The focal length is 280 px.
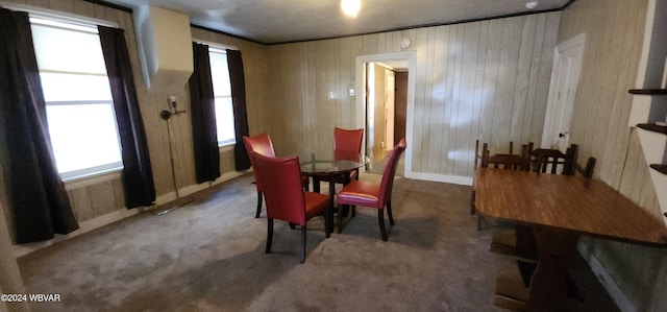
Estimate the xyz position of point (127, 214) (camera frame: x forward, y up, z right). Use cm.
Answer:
(319, -67, -237)

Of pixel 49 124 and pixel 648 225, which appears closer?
pixel 648 225

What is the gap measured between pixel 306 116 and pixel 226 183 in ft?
6.02

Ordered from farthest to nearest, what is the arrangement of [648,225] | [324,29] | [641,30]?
[324,29] → [641,30] → [648,225]

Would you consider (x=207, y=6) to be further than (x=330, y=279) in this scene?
Yes

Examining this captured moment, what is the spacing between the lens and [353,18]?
346cm

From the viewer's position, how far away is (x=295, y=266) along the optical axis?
219 centimetres

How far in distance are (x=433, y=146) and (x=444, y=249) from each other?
2.16 meters

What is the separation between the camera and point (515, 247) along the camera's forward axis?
7.11 ft

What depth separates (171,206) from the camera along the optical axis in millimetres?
3465

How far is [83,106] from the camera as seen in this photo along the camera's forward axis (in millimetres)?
2791

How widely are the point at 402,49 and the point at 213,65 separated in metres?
2.87

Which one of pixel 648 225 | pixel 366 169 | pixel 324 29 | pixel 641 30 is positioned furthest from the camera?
pixel 366 169

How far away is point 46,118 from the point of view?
2.45m

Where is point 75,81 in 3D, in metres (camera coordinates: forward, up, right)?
(2.71, 0.73, -2.53)

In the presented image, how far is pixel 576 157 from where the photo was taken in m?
2.46

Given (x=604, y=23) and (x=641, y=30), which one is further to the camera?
(x=604, y=23)

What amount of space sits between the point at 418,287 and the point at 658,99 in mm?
1741

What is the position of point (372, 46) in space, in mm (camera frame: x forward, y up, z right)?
(4305, 1702, 608)

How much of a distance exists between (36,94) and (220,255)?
209cm

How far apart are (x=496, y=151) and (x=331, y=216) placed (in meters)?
2.65

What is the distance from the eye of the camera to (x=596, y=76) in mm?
2205

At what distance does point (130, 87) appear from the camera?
3021mm
